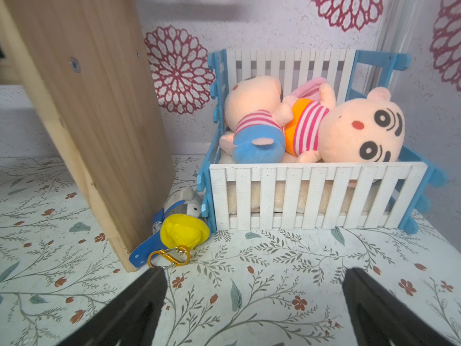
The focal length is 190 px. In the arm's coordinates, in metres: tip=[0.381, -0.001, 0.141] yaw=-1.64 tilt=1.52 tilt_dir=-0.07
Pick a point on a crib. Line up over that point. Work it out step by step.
Crib: pixel (309, 194)
Spot straight below the gripper: below the picture
Gap right in the picture ≈ 0.072 m
Gap up in the picture ≈ 0.150 m
Picture right, in the arm's axes = (cos(yaw), sin(yaw)) = (cos(-1.64), sin(-1.64)) = (-0.069, -0.998)
Picture up, in the arm's axes = (-sin(yaw), cos(yaw)) = (0.998, -0.069)
Move = gap right · picture right + gap up · picture up = 0.072 · (-0.069, -0.998) + 0.150 · (0.998, -0.069) = (0.145, -0.082) m
Target = tip + move = (0.381, -0.001) + (0.145, -0.082) = (0.526, -0.083) m
Length of the move = √(0.145² + (-0.082)²) = 0.167 m
Lined up before the move (within 0.02 m)? 0.167 ≥ 0.02, so no
